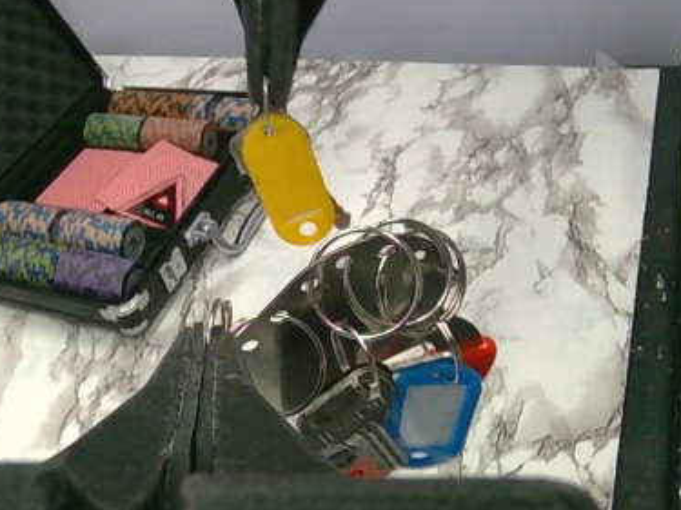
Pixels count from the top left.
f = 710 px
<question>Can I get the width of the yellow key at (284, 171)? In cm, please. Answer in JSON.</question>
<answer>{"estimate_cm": 2.1}</answer>
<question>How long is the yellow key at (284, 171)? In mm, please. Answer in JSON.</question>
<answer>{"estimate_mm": 47}</answer>
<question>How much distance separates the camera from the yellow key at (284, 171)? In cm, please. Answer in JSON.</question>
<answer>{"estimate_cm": 23.0}</answer>
